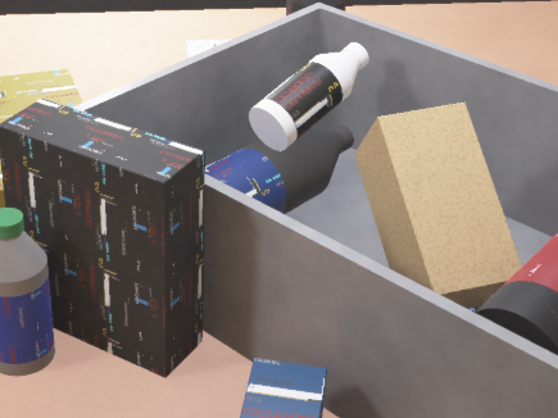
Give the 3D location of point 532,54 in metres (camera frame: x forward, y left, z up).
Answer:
(1.624, -0.371, 0.227)

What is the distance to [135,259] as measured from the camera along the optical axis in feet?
3.05

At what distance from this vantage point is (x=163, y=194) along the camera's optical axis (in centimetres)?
87.4

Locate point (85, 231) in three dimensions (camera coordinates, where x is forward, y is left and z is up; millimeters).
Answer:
(944, 173, -20)

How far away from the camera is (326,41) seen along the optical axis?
132.0cm

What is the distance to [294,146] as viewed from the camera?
1.19m

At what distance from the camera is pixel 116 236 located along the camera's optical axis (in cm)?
92.7

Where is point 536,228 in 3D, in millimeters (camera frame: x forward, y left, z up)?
(1223, -285, -22)

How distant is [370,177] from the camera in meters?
1.06

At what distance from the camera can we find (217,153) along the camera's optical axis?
126.3 cm

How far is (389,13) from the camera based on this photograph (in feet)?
5.70

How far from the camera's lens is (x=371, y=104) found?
1312mm
